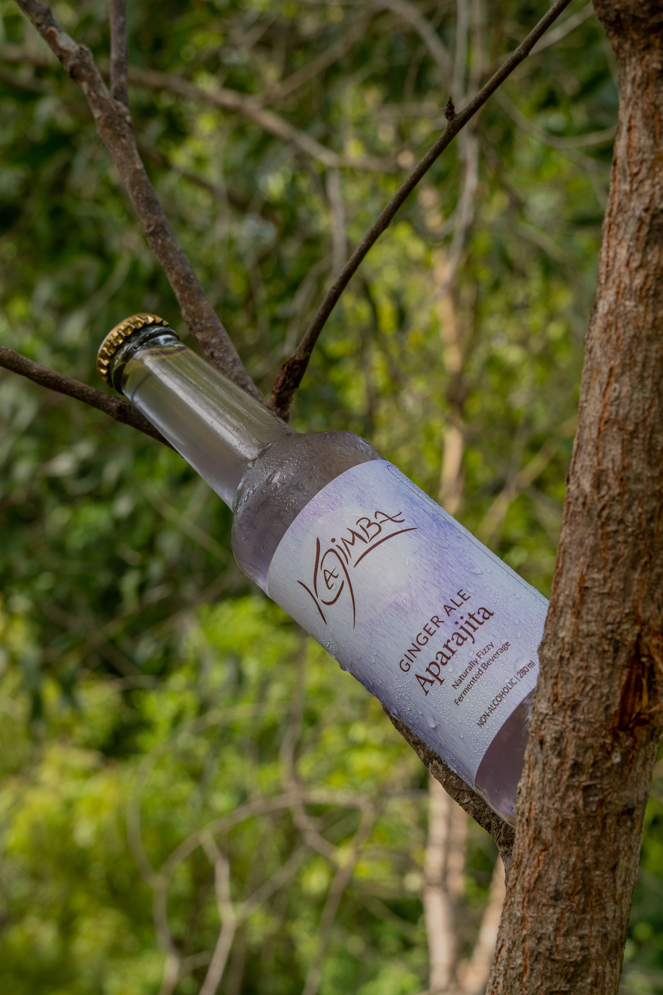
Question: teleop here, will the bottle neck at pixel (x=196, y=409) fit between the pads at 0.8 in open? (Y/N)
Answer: N

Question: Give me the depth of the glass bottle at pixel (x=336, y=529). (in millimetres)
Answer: 414 mm.

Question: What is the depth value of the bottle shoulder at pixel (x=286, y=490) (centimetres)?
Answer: About 45.2 cm from the camera.

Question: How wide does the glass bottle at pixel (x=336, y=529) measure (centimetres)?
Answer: Best guess: 5.9 cm.

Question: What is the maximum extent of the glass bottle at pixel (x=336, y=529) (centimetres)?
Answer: Around 19.1 cm, longest side.

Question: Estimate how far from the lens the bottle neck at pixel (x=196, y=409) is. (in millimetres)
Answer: Estimated at 507 mm.

